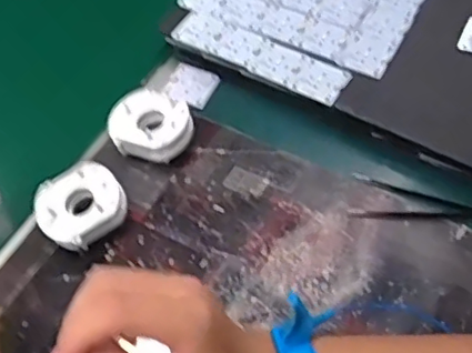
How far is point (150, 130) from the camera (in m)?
0.546
